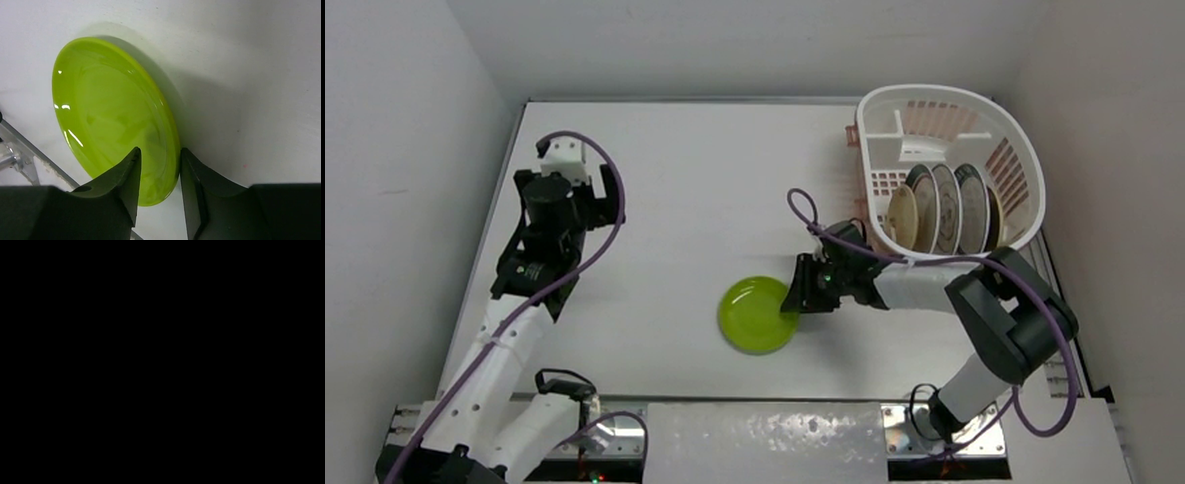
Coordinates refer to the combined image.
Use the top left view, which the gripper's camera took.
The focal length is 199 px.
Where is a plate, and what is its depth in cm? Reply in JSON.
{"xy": [111, 110], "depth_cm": 17.7}
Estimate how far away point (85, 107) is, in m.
0.198
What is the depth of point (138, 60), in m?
0.144
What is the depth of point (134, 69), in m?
0.137
